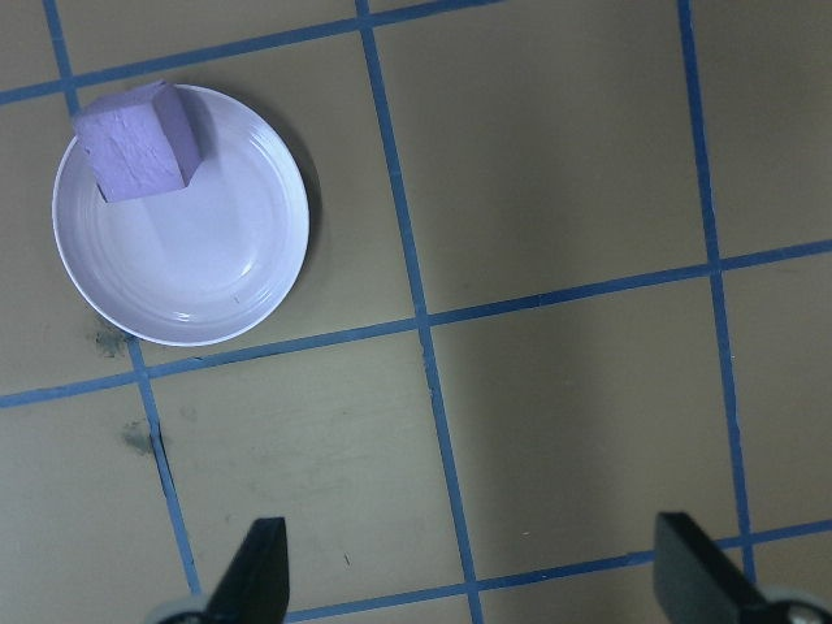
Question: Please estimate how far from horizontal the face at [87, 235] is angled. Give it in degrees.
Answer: ~31 deg

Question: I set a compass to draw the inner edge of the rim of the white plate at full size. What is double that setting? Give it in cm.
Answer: ~18.8 cm

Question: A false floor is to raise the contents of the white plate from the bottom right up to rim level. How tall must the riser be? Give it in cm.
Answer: ~2.3 cm

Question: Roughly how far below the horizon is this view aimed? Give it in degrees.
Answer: ~82 deg

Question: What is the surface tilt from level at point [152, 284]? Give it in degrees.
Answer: ~10 deg

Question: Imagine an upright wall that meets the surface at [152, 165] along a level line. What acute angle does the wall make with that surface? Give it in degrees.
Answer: ~66 deg

